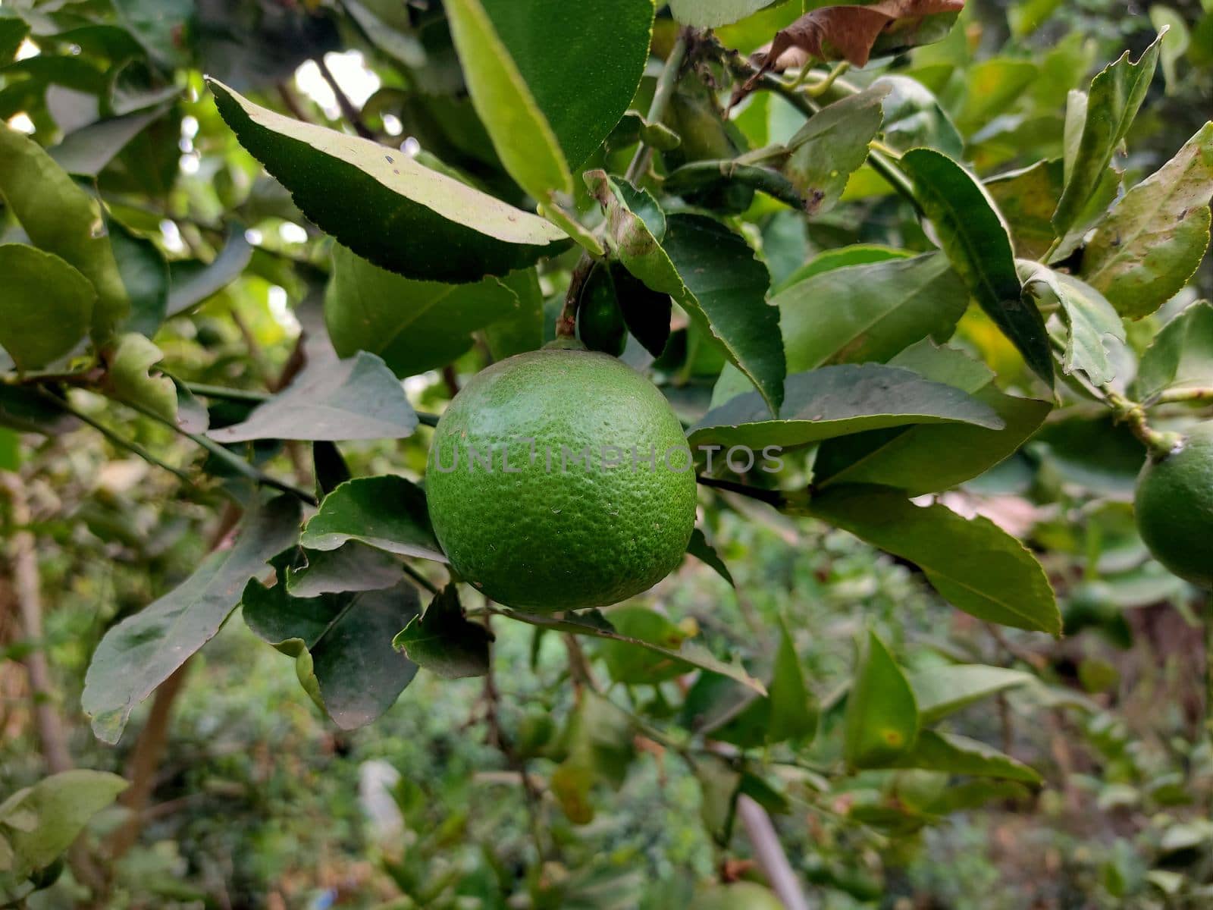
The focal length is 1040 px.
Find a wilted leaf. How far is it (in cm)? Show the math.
Pixel: (838, 406)
Opposite edges: (688, 431), (984, 404)
Apparent size = sqrt((984 - 688)^2 + (431 - 404)^2) = 297 px
Physical size: about 6.3 cm
Distance from the camera = focal length * physical size / apparent size = 1040 * 6.3 / 297 = 22.1 cm
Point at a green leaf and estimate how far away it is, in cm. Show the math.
Pixel: (388, 200)
Opposite edges: (209, 84), (529, 264)
Apparent size = sqrt((529 - 209)^2 + (264 - 84)^2) = 367 px
Physical size: about 6.8 cm
Distance from the camera = focal length * physical size / apparent size = 1040 * 6.8 / 367 = 19.3 cm
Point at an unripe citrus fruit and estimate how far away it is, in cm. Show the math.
Pixel: (559, 481)
Opposite edges: (434, 440), (693, 525)
Apparent size = sqrt((693 - 434)^2 + (525 - 440)^2) = 273 px
Physical size: about 5.4 cm
Distance from the camera = focal length * physical size / apparent size = 1040 * 5.4 / 273 = 20.6 cm
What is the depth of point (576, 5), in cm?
18.8
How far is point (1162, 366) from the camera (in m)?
0.27
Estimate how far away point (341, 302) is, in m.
0.27
